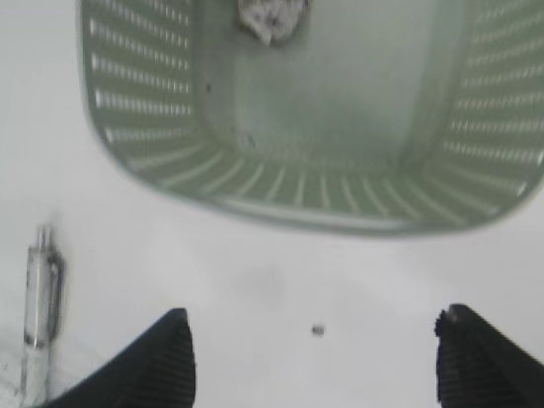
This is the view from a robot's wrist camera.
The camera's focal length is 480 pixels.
Question: How far does the TCP still need to travel forward to reach the level of the grey pen near <44, 274>, in cm? Number only.
Answer: 11.2

Question: how far is the grey pen near <44, 274> off the gripper centerline, left or right, in cm?
Answer: left: 13.0

